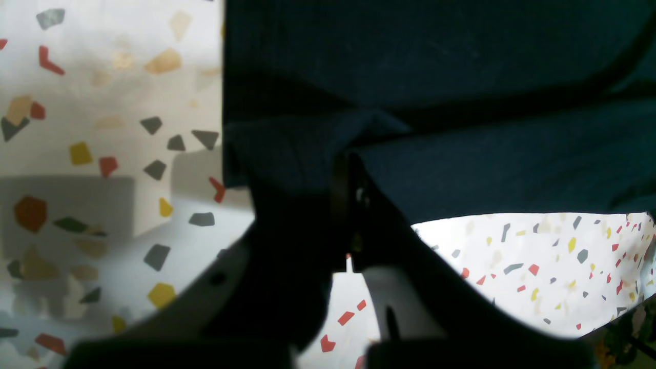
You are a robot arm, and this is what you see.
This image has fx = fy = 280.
**Could you estimate how far the shirt near (461, 77) is from the camera, in inches? Leave out the unit.**
6.3

**Which is farther from the spot the photo was taken from, point (366, 60) or the table near (103, 103)?**
point (366, 60)

**Depth estimate for point (344, 137), please. (Unit: inches) Leave out the unit.**
5.5

**the depth at point (363, 131), in inches? Leave out the unit.**
5.7

**Along the viewing direction, how far away is point (52, 137), in inches? Leave out the unit.**
4.0

**Point (15, 113) is how far from the camera, in inches? Leave out the unit.**
3.8

